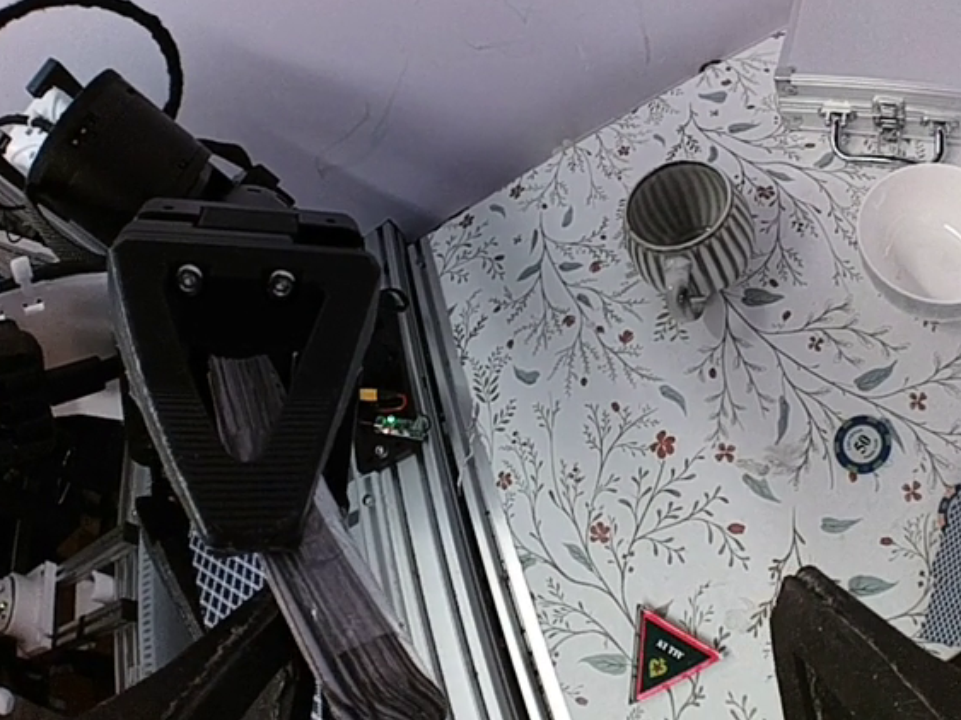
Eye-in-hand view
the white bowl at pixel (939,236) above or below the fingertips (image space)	above
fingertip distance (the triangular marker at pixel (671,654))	292 mm
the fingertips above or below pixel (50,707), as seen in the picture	above
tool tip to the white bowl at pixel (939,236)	406 mm
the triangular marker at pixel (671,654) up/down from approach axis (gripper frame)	244 mm down
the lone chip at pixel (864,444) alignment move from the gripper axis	215 mm right, 133 mm down
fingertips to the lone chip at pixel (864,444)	324 mm
